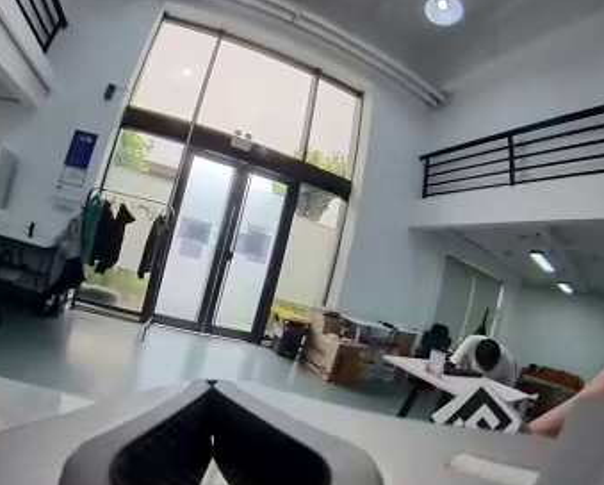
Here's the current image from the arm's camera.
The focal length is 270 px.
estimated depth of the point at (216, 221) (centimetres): 337
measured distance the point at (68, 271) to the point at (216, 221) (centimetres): 192
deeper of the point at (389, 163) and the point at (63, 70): point at (389, 163)
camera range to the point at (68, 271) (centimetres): 208
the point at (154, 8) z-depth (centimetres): 264
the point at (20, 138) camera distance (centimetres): 183
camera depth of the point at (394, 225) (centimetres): 450
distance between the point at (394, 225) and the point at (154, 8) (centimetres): 482
